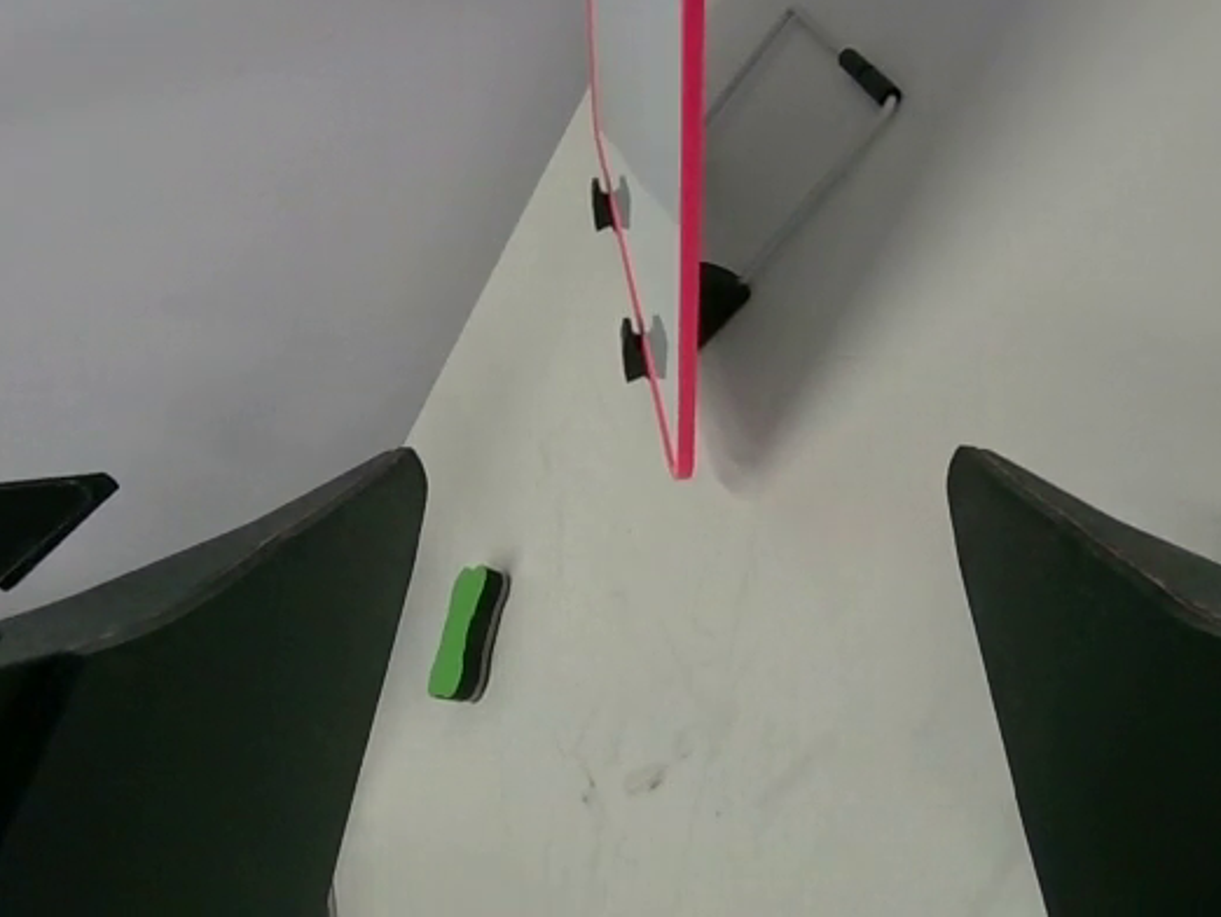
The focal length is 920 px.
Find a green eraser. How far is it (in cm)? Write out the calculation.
Position in the image: (461, 665)
Endpoints: (453, 699), (487, 567)
Size in pixels = sqrt((487 - 453)^2 + (699 - 567)^2) = 136 px
Physical size ≈ 7.1 cm
Distance from the camera = focal length * physical size / size in pixels = 920 * 7.1 / 136 = 48.0 cm
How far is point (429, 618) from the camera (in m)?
0.589
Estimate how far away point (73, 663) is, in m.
0.068
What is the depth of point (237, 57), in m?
0.708
